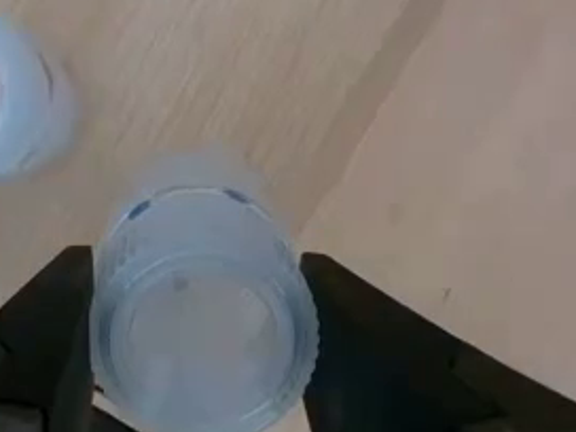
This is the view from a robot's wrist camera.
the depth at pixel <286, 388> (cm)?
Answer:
9.4 centimetres
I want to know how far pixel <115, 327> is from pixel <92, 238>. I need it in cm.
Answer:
8.6 centimetres
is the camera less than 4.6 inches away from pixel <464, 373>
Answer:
yes
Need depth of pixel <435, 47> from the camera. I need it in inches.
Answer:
13.1 inches
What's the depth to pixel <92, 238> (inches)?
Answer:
6.7 inches
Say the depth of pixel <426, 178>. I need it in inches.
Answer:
13.3 inches
